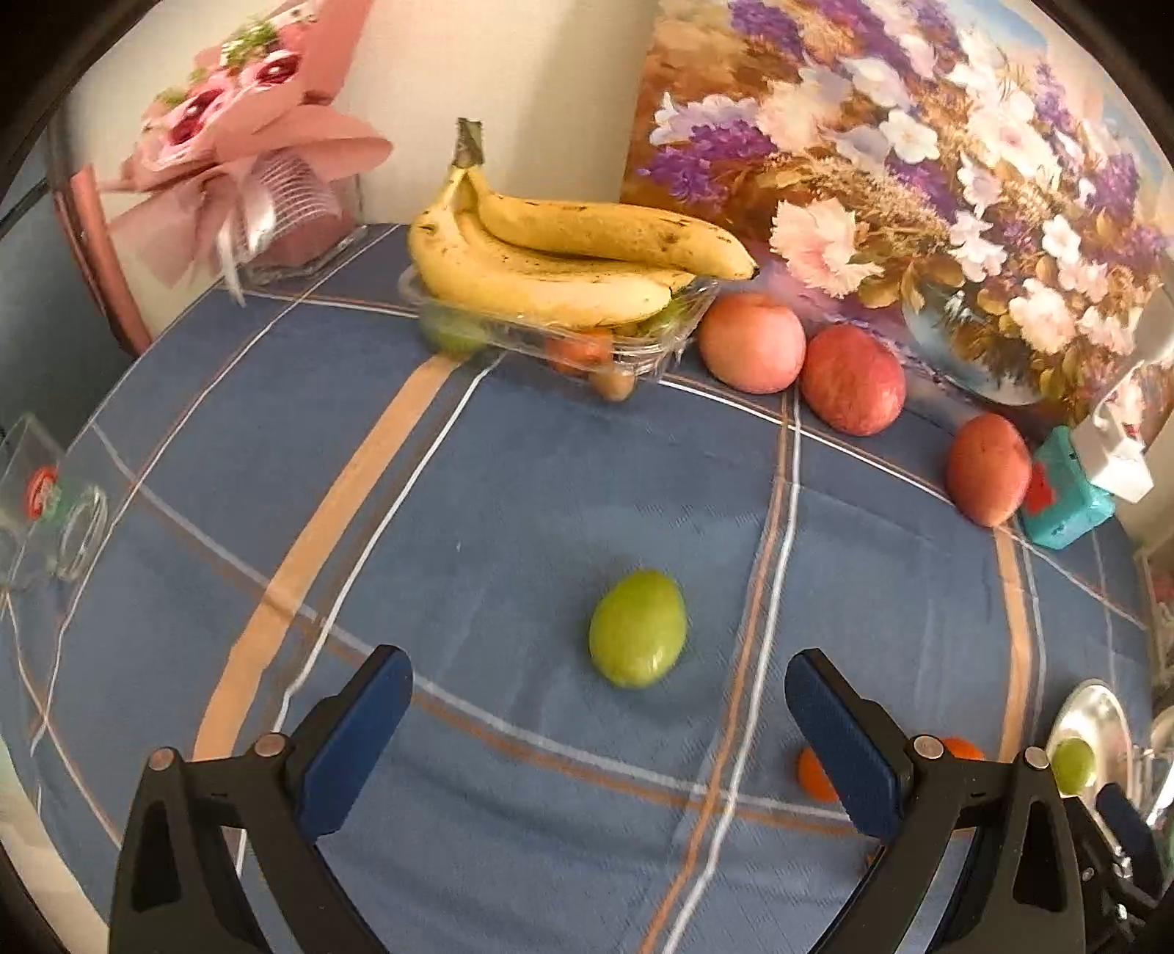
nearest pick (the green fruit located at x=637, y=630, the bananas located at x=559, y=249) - The green fruit
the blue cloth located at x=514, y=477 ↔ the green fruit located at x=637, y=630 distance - 10.9 centimeters
